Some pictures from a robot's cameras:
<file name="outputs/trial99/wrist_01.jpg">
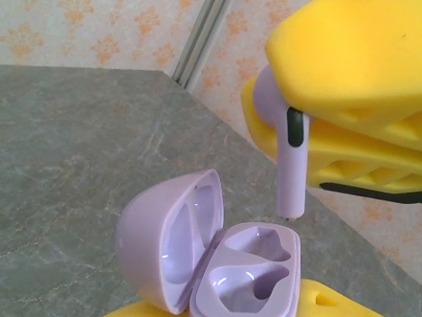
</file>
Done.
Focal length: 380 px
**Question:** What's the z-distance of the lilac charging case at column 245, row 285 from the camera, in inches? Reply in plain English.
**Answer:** That's 3.1 in.

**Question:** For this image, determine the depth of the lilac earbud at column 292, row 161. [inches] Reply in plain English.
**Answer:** Approximately 2.8 in.

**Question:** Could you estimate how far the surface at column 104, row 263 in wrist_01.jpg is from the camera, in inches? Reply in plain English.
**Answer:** I'd estimate 13.8 in.

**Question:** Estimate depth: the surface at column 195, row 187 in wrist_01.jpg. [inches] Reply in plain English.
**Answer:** 3.4 in from the camera.

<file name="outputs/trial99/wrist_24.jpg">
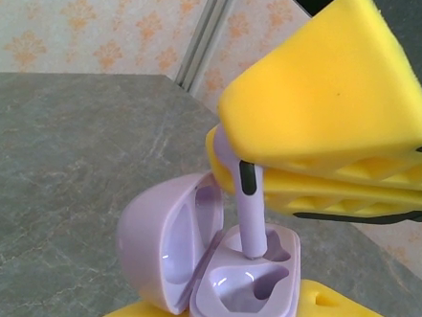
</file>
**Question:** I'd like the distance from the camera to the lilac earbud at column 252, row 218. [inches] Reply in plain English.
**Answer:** The camera is 3.1 in from the lilac earbud at column 252, row 218.

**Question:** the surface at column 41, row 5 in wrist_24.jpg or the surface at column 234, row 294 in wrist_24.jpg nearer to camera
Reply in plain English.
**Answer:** I'd say the surface at column 234, row 294 in wrist_24.jpg.

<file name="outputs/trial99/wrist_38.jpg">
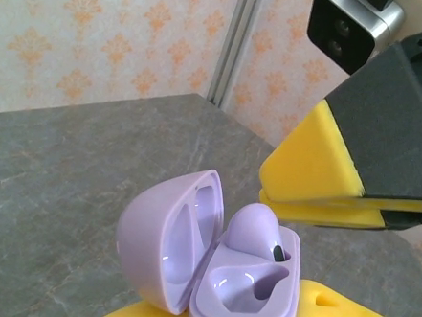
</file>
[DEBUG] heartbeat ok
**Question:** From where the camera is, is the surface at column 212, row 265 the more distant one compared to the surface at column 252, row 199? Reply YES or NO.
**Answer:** NO

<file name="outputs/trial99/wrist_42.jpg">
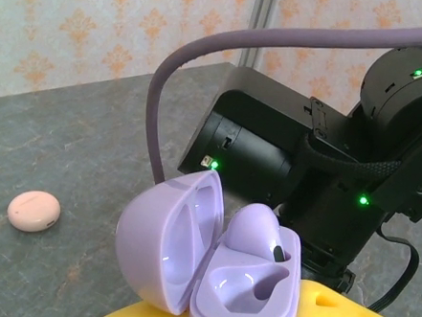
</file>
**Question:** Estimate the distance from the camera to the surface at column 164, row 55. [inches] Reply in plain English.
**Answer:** 30.2 in, roughly.

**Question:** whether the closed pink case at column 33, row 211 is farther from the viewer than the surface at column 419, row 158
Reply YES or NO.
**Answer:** YES

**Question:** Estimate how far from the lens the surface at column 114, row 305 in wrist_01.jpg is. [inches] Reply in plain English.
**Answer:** Roughly 12.6 in from the viewpoint.

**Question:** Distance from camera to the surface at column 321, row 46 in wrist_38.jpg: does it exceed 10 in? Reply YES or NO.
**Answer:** NO

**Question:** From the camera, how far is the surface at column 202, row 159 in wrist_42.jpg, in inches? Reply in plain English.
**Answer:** I'd estimate 7.8 in.

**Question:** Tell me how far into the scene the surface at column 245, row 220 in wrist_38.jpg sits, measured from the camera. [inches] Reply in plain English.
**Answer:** Depth: 3.5 in.

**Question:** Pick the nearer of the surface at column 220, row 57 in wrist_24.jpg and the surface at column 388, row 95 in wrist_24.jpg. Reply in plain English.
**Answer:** the surface at column 388, row 95 in wrist_24.jpg

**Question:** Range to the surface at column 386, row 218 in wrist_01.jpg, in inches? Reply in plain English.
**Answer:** Estimated at 24.7 in.

